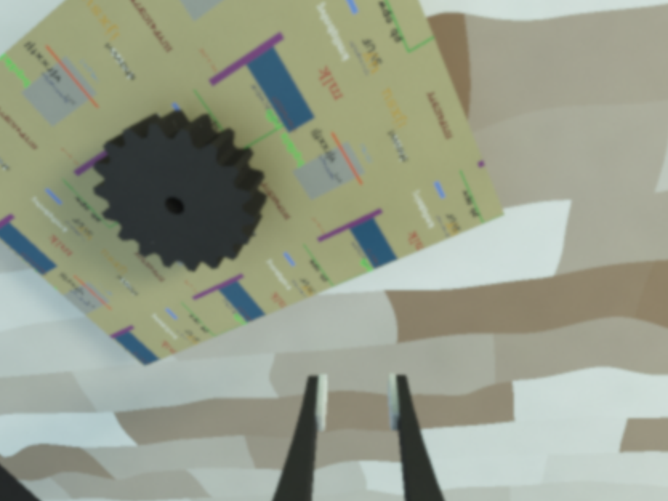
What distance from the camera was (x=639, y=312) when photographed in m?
0.165

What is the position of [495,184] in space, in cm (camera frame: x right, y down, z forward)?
(5.7, -2.3, 14.4)

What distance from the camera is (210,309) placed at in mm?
174

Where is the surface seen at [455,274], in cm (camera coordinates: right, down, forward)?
(4.9, 1.0, 16.5)

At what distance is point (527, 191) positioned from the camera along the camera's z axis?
5.65 inches

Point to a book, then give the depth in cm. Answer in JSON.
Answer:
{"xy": [260, 72], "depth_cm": 12.3}

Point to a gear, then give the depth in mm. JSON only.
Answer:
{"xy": [186, 176], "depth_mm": 124}

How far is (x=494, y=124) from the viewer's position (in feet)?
0.437

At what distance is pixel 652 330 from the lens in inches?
6.67

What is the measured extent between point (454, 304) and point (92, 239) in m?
0.145

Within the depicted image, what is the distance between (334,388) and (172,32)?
16.4 centimetres

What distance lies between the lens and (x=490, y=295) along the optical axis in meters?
0.168

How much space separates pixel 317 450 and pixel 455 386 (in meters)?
0.093

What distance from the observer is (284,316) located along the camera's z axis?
0.186 metres

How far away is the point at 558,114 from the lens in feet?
0.425

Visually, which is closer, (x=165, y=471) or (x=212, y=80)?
(x=212, y=80)

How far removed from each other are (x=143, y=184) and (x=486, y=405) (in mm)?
183
